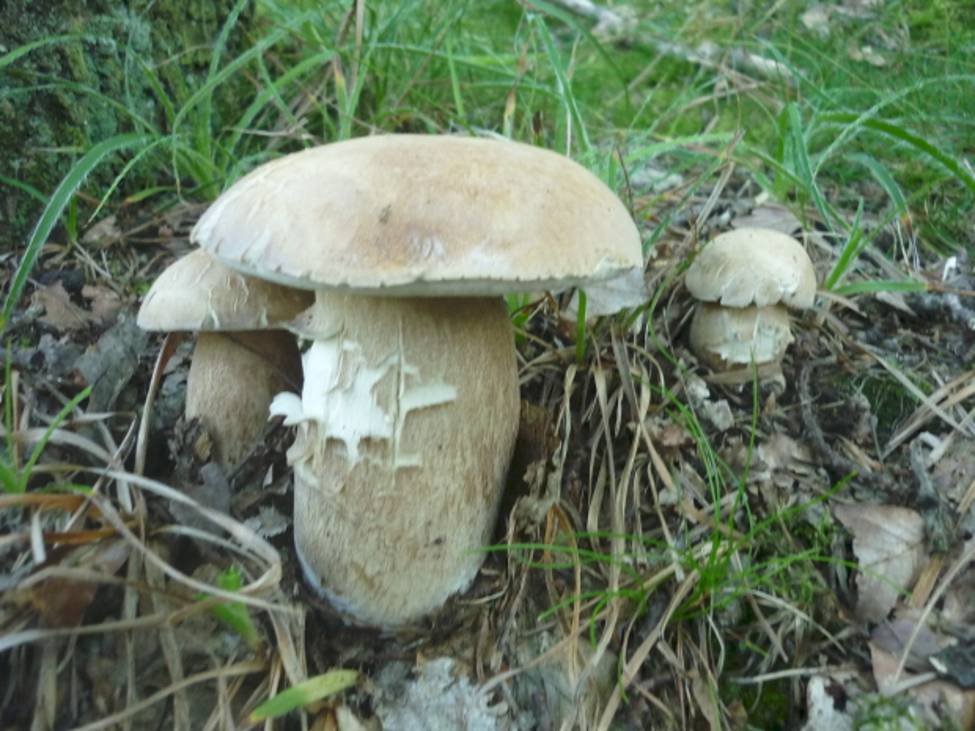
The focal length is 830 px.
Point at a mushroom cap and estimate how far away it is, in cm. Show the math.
Position in the image: (422, 220)
Endpoints: (202, 217), (636, 227)
Apparent span = sqrt((636 - 202)**2 + (227 - 217)**2) = 434 px
Real span ~ 11.7 cm
Distance from the camera = focal length * real span / apparent span = 830 * 11.7 / 434 = 22.4 cm
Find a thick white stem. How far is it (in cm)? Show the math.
Position in the image: (401, 447)
Endpoints: (376, 623), (420, 299)
Apparent span = sqrt((420 - 376)**2 + (623 - 299)**2) = 327 px
Real span ~ 10.6 cm
Distance from the camera = focal length * real span / apparent span = 830 * 10.6 / 327 = 26.9 cm
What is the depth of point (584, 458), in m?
0.311
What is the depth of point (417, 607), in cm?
28.5
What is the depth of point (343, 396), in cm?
26.2
